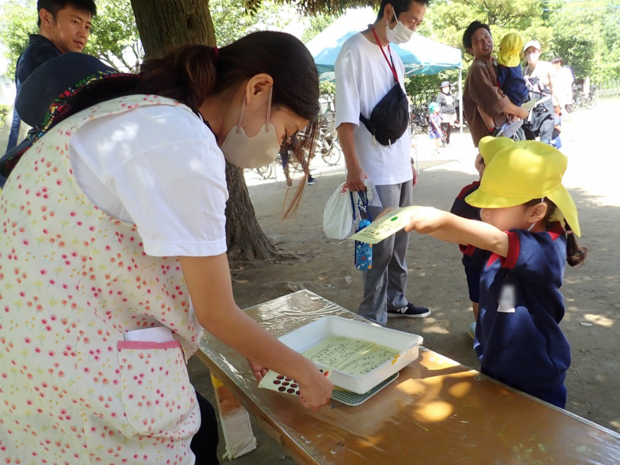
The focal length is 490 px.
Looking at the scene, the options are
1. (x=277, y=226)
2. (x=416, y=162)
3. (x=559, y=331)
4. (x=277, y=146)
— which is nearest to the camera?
(x=277, y=146)

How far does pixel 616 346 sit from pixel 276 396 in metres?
2.17

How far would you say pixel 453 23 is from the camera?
2094 centimetres

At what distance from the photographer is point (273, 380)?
1407mm

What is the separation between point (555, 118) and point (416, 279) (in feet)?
12.2

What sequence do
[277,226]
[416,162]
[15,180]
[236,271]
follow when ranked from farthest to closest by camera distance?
[416,162]
[277,226]
[236,271]
[15,180]

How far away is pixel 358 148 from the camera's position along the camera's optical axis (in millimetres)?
2818

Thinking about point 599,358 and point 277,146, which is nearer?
point 277,146

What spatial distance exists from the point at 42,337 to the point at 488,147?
1.44 meters

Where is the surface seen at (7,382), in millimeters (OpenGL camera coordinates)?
(-551, -274, -899)

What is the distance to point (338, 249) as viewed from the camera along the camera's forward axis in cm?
495

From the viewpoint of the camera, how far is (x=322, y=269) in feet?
14.6

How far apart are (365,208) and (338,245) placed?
236 centimetres

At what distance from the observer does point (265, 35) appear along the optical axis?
1082 millimetres

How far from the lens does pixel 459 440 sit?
3.72ft

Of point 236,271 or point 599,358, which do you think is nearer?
point 599,358

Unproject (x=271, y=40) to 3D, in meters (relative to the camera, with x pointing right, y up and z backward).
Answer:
(-0.08, 0.42, -1.07)

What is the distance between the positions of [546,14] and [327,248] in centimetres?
3108

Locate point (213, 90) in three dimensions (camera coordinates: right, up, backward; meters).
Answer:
(-0.21, 0.31, -1.07)

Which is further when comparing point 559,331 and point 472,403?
point 559,331

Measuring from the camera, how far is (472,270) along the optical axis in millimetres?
2479

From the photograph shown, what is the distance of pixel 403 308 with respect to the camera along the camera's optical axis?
3.22 metres

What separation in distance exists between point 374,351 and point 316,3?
16.8ft
